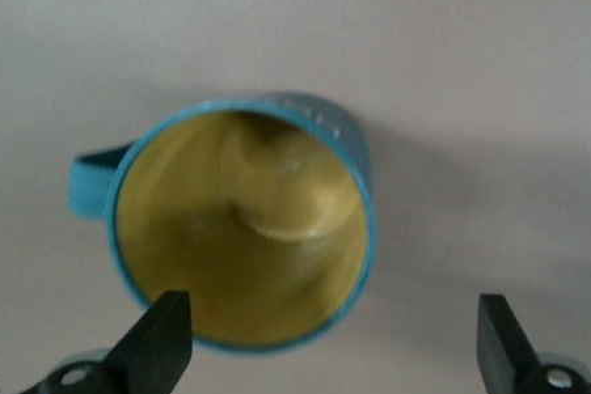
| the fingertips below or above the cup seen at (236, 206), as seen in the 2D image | below |
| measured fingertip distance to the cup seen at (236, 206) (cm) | 10.5 |
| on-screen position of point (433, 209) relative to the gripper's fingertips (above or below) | above |
